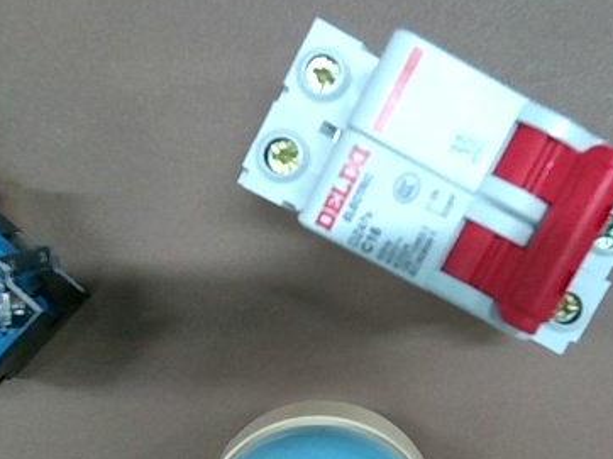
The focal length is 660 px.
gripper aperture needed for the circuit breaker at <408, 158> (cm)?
Approximately 3 cm.

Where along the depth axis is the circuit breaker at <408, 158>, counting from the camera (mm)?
Approximately 106 mm.

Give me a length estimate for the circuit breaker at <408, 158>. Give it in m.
Approximately 0.07 m.

